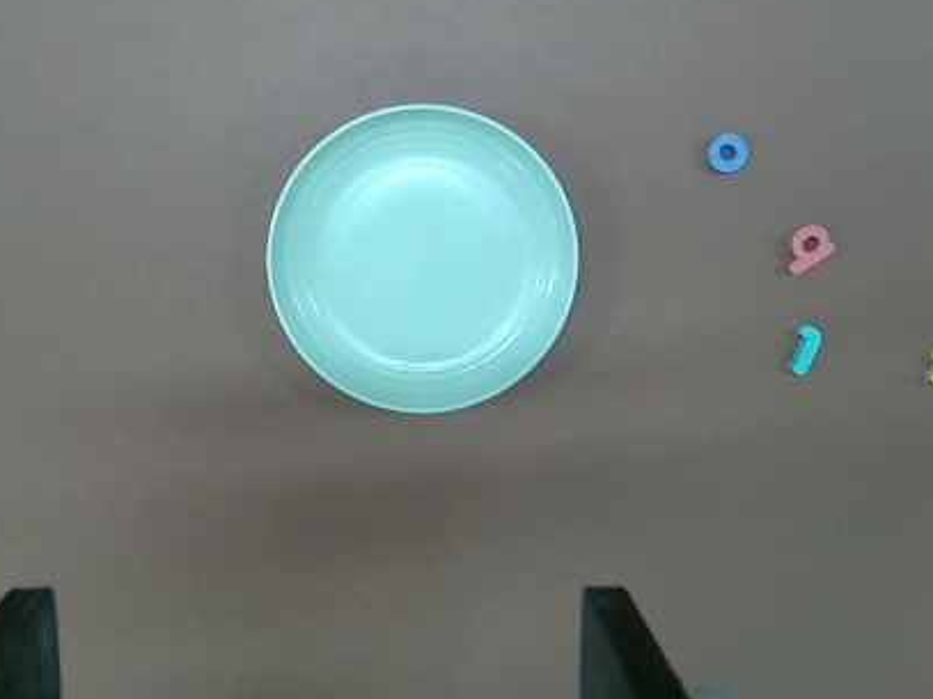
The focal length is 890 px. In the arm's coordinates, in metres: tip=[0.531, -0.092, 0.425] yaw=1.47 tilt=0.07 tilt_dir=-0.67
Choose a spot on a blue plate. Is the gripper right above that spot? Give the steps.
Blue plate: pixel (425, 250)
Going straight down, the gripper lands at: (386, 273)
Error right in the image ≈ 0.025 m
Error up in the image ≈ 0.014 m
Image right, in the arm's axes = (cos(yaw), sin(yaw)) = (cos(1.47), sin(1.47)) = (0.101, 0.995)
Image up, in the arm's axes = (-sin(yaw), cos(yaw)) = (-0.995, 0.101)
Move = error right * image right + error up * image up = 0.025 * (0.101, 0.995) + 0.014 * (-0.995, 0.101) = (-0.011, 0.026) m
Target = tip + move = (0.531, -0.092) + (-0.011, 0.026) = (0.520, -0.066) m
Length of the move = sqrt((-0.011)^2 + 0.026^2) = 0.028 m
Lined up (within 0.02 m)? 0.028 >= 0.02, so no
